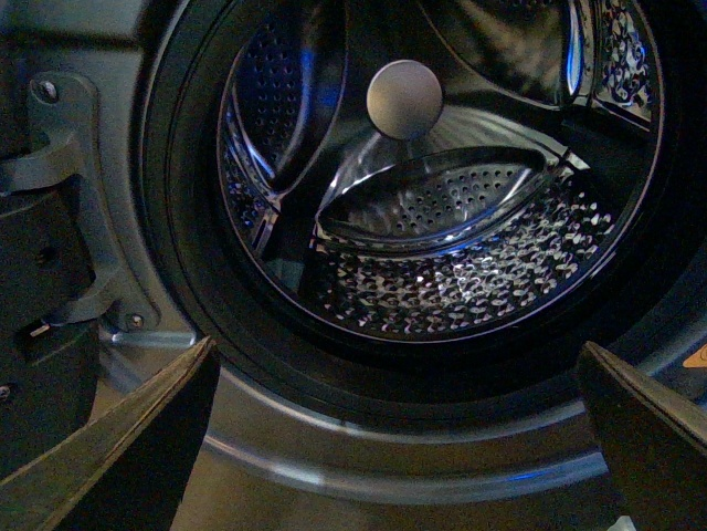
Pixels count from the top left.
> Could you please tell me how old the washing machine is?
I'm afraid the machine's age can't be told from the photo.
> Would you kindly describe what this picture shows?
It shows a dim view through the round opening of a front-loading washing machine into its shiny, perforated metal drum, with a hinge on the left and two dark gripper fingers at the lower edges.
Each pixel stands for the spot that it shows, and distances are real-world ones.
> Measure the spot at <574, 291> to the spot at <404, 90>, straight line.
38.4 cm.
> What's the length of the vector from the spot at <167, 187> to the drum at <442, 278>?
47.9 cm.
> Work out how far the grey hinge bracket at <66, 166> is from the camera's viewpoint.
22.2 cm.
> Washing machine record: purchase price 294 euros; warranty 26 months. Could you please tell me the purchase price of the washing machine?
The purchase price of the washing machine is 294 euros.
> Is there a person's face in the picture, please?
No, there isn't.
